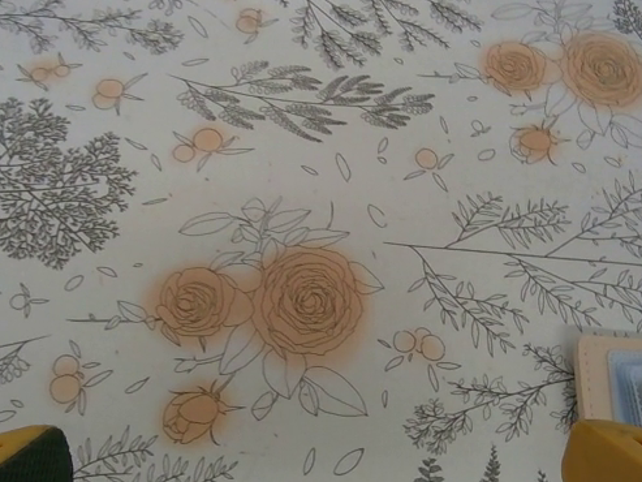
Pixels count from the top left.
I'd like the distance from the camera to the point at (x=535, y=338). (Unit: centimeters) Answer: It's 19.4cm away.
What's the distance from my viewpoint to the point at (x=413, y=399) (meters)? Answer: Its depth is about 0.182m.
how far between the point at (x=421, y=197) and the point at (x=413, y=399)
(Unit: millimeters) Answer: approx 79mm
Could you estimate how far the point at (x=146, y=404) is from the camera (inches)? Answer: Approximately 6.8in.
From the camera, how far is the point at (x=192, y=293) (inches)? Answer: The camera is 7.4in from the point at (x=192, y=293).
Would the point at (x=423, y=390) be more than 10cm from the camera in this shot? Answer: Yes.
